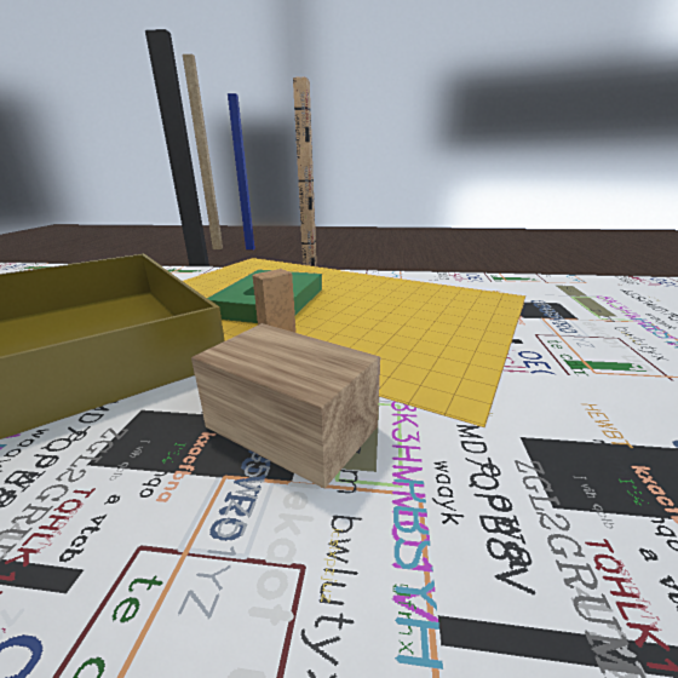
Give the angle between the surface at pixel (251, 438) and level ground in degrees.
90 deg

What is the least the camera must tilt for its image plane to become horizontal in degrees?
64 deg

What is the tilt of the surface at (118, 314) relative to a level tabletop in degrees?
0 deg

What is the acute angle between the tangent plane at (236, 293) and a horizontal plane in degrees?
0 deg

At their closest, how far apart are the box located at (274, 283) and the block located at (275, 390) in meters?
0.058 m

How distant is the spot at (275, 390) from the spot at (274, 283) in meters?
0.140 m

